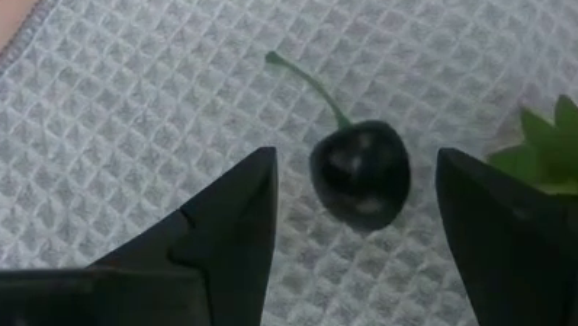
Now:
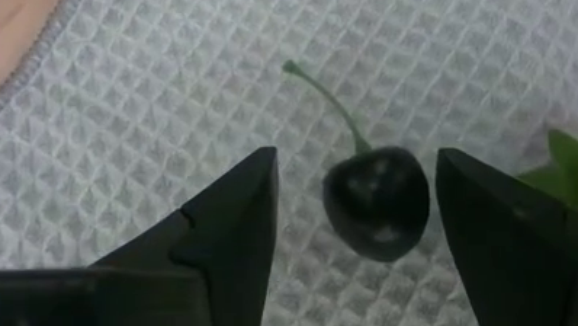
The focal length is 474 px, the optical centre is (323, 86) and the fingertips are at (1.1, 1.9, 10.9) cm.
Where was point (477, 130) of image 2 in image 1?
[453, 110]
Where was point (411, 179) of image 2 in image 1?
[393, 153]
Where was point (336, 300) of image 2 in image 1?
[312, 268]
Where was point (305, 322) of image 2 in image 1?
[282, 288]
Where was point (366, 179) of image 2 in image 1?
[349, 153]
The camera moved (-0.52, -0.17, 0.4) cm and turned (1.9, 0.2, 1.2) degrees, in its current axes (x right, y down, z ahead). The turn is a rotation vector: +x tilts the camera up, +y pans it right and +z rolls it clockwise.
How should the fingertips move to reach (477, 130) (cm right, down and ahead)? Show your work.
Match in image 1: (453, 110)
Lens distortion: small
Without the rotation = (453, 110) rotated by (-1.9, -0.2, -1.2) degrees = (452, 123)
Parallax in x = 452 − 477 = -25 px
Pixels from centre = 452 − 323 = 129 px
Depth = (focal length × move right − pixels from centre × move ahead) / parallax = (474 × (-0.52) − 129 × 0.4) / (-25) = (-246.48 − 51.6) / (-25) = -298.08 / (-25) = 11.9 cm
Right of the camera = (x − centre x) × depth / focal length = (477 − 323) × 11.9 / 474 = 3.9 cm
Down from the camera = (y − centre y) × depth / focal length = (130 − 86) × 11.9 / 474 = 1.1 cm
From the fingertips = (right, down, depth) − fingertips = (3.9, 1.1, 11.9) − (1.1, 1.9, 10.9) = (2.8, -0.8, 1.0) cm
Between the fingers? maybe
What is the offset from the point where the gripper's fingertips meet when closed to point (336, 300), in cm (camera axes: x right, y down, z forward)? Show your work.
Match in image 1: (312, 268)
Lens distortion: small
Without the rotation = (312, 268) rotated by (-1.9, -0.2, -1.2) degrees = (314, 287)
Parallax in x = 314 − 336 = -22 px
Pixels from centre = 314 − 323 = -9 px
Depth = (focal length × move right − pixels from centre × move ahead) / parallax = (474 × (-0.52) − (-9) × 0.4) / (-22) = (-246.48 − (-3.6)) / (-22) = -242.88 / (-22) = 11.0 cm
Right of the camera = (x − centre x) × depth / focal length = (336 − 323) × 11.0 / 474 = 0.3 cm
Down from the camera = (y − centre y) × depth / focal length = (300 − 86) × 11.0 / 474 = 5.0 cm
From the fingertips = (right, down, depth) − fingertips = (0.3, 5.0, 11.0) − (1.1, 1.9, 10.9) = (-0.8, 3.1, 0.1) cm
Between the fingers? no
